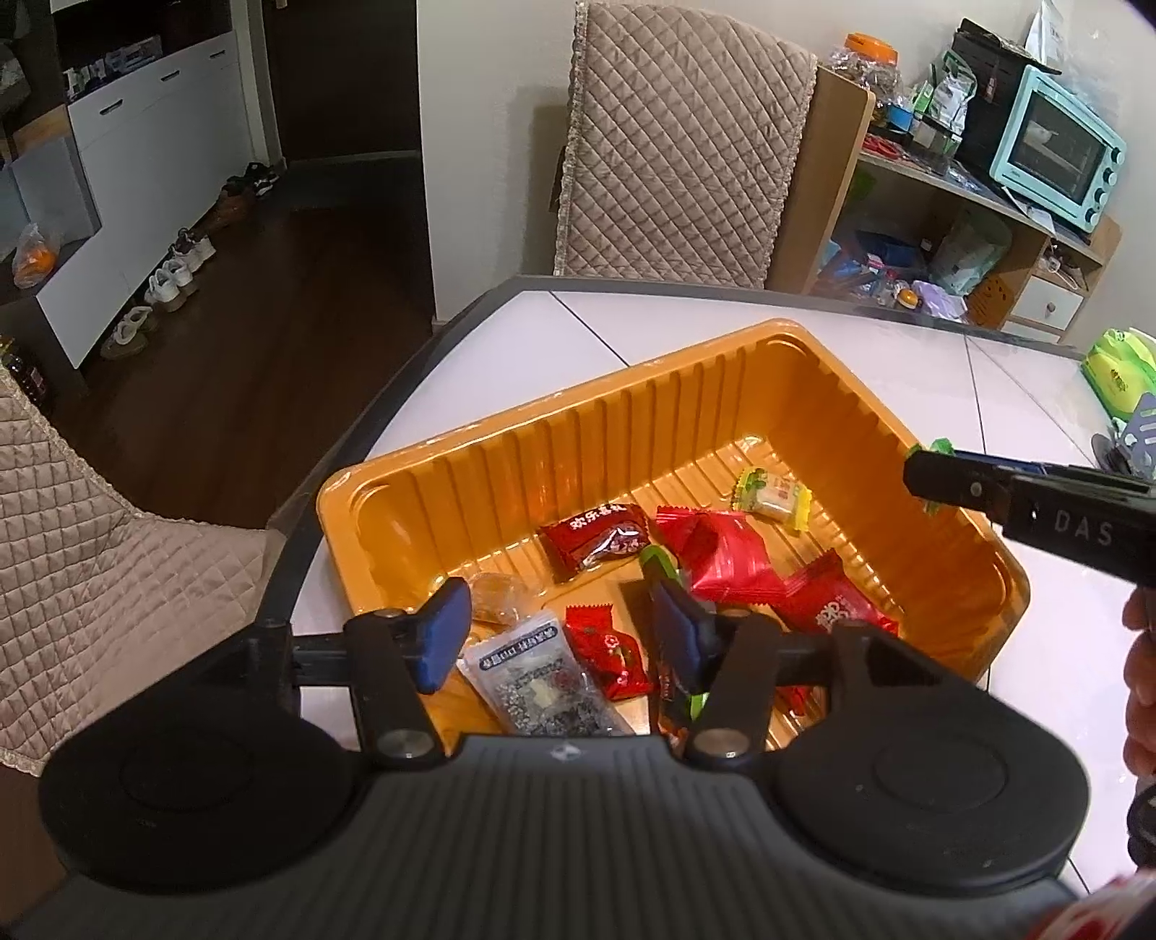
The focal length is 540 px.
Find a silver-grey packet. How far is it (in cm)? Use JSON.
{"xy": [535, 672], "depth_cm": 20.5}
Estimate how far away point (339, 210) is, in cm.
200.2
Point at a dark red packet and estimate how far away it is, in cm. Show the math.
Location: (595, 539)
Opposite edges: (588, 510), (606, 561)
Size in pixels = sqrt((606 - 588)^2 + (561 - 510)^2) = 54 px
True size ≈ 2.7 cm
Distance from the camera = focal length * true size / size in pixels = 540 * 2.7 / 54 = 27.0 cm
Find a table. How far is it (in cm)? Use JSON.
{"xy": [500, 374], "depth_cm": 34.8}
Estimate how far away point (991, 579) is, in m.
0.20
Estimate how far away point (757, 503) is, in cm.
28.0
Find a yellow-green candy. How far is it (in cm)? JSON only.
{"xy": [773, 496], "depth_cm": 27.9}
